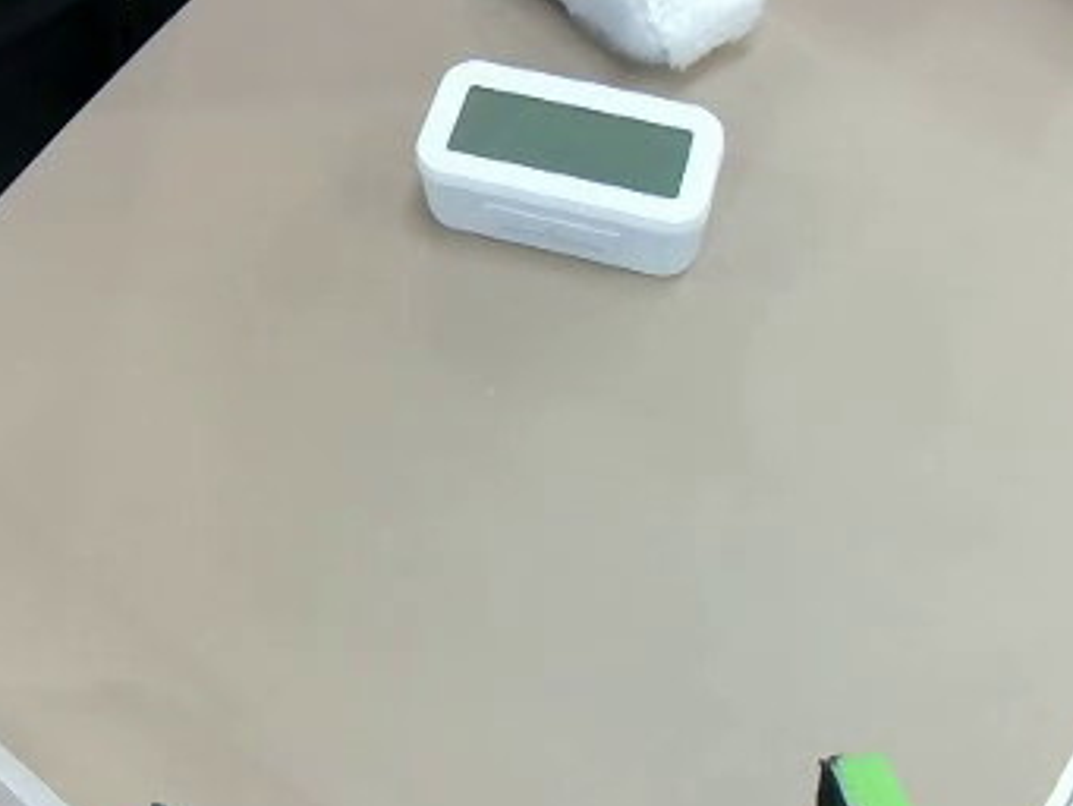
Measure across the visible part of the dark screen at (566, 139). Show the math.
True span ≈ 10.9 cm
Endpoints: (457, 115), (688, 166)
Span in pixels = √((688 - 457)² + (166 - 115)²) = 237 px
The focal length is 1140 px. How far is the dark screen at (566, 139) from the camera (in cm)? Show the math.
Distance = focal length · true span / span in pixels = 1140 · 10.9 / 237 = 52.4 cm
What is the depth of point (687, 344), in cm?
51.4
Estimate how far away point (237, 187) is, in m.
0.563
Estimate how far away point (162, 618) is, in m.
0.495
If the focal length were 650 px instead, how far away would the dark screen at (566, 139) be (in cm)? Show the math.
Distance = focal length · true span / span in pixels = 650 · 10.9 / 237 = 29.9 cm
